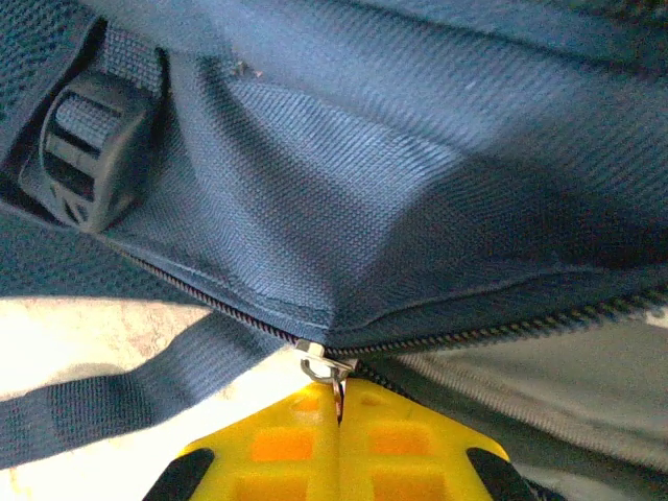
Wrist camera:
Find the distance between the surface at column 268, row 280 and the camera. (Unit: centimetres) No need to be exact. Around 10 centimetres.
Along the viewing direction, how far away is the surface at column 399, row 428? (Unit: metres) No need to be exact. Around 0.07 metres.
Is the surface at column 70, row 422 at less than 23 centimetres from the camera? Yes.
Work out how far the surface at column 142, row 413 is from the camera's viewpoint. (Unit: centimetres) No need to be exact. Around 15 centimetres.
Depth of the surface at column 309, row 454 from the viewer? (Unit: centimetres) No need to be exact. Around 7 centimetres.
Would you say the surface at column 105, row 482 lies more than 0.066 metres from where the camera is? Yes.
